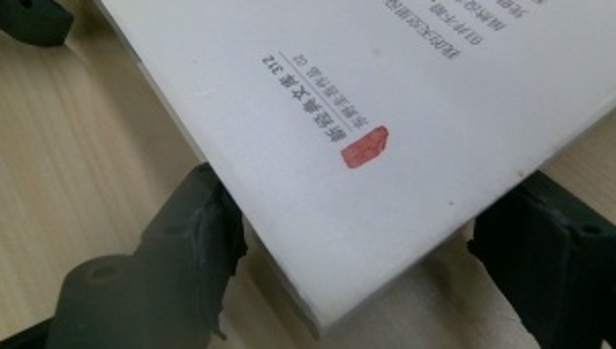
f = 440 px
Q1. Which of point (539, 283) and point (102, 120) is at the greater distance from the camera?
a. point (102, 120)
b. point (539, 283)
A1. a

Q2. How far off is point (163, 21) from whoever took this picture?
a. 14.0 cm
b. 35.2 cm
c. 22.2 cm
d. 8.8 cm
A2. d

Q3. Tell me the distance from the camera to point (324, 205).
a. 4.8 cm
b. 7.1 cm
A3. b

Q4. Let me know the depth of point (407, 53).
a. 8.1 cm
b. 29.9 cm
c. 57.6 cm
d. 15.5 cm
A4. a

Q5. distance from camera to point (610, 31)?
a. 7.9 cm
b. 73.2 cm
c. 16.6 cm
d. 34.8 cm
A5. a

Q6. What's the z-distance of point (346, 35) from the camera?
a. 13.3 cm
b. 5.2 cm
c. 8.3 cm
A6. c

